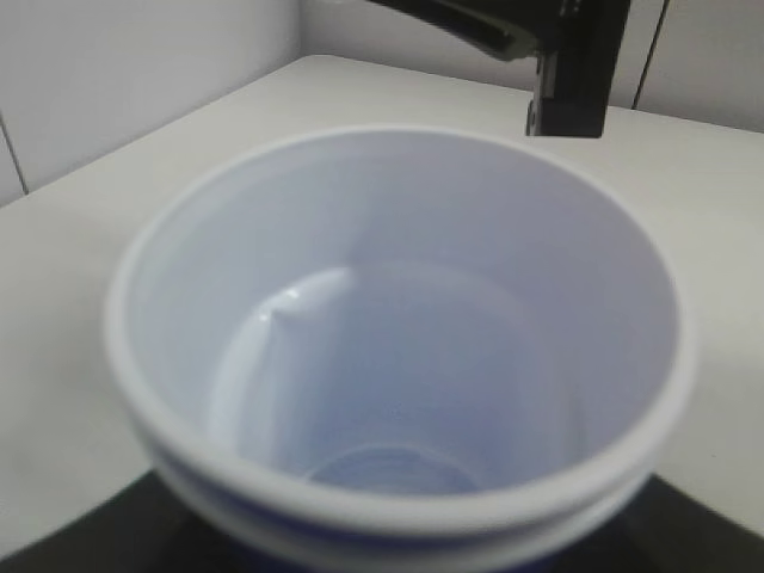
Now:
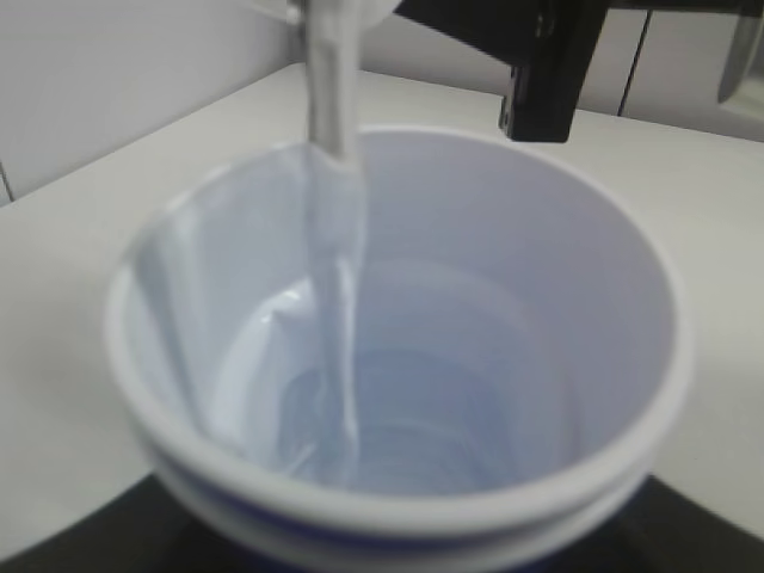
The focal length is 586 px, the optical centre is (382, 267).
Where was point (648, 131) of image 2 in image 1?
[664, 124]
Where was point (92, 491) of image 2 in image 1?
[101, 487]
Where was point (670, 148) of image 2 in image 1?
[686, 141]
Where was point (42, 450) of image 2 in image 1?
[51, 446]
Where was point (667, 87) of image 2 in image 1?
[684, 78]
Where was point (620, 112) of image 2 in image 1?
[634, 105]
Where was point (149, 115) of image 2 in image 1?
[159, 109]
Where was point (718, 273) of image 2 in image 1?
[735, 269]
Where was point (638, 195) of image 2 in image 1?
[653, 188]
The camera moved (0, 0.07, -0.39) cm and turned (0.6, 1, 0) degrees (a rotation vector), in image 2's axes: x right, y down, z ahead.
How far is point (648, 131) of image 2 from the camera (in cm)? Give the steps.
In image 1: (664, 124)
Lens distortion: small
With the camera's turn undone = (664, 124) rotated by (-0.6, -1, 0) degrees = (651, 132)
Parallax in x = 651 - 648 = 3 px, too small to triangulate
Estimated depth: about 57.1 cm
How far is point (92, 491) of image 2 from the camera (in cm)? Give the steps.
In image 1: (101, 487)
Lens distortion: small
With the camera's turn undone = (101, 487) rotated by (-0.6, -1, 0) degrees = (87, 496)
Parallax in x = 87 - 92 = -5 px, too small to triangulate
Estimated depth: about 22.2 cm
